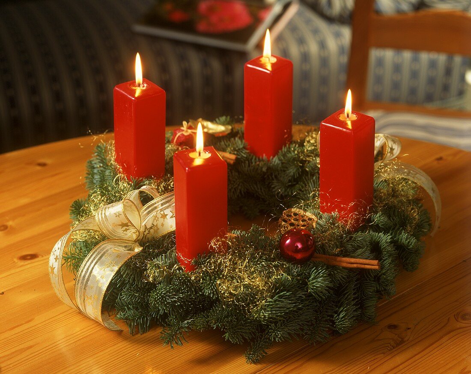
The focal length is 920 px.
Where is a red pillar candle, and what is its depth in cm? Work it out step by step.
Position in the image: (198, 200)
Edges: (193, 269), (200, 124)
Size in the image = sqrt((200 - 193)^2 + (269 - 124)^2) = 145 px
True size ≈ 14.7 cm
Depth = focal length * true size / size in the image = 920 * 14.7 / 145 = 93.3 cm
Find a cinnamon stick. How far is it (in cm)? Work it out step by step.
Position in the image: (347, 262)
Edges: (311, 257), (380, 266)
Size in the image = sqrt((380 - 311)^2 + (266 - 257)^2) = 70 px
True size ≈ 7.2 cm
Depth = focal length * true size / size in the image = 920 * 7.2 / 70 = 94.6 cm
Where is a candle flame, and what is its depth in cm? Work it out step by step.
Position in the image: (138, 71)
Edges: (138, 52), (139, 86)
Size in the image = sqrt((139 - 138)^2 + (86 - 52)^2) = 34 px
True size ≈ 4.1 cm
Depth = focal length * true size / size in the image = 920 * 4.1 / 34 = 110.9 cm
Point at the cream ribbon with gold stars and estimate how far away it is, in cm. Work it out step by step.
Position in the image: (111, 251)
Edges: (66, 303), (158, 192)
Size in the image = sqrt((158 - 66)^2 + (303 - 192)^2) = 144 px
True size ≈ 15.5 cm
Depth = focal length * true size / size in the image = 920 * 15.5 / 144 = 99.0 cm
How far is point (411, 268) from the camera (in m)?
1.030
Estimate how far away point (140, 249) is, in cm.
98.1
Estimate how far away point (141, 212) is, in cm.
100.5
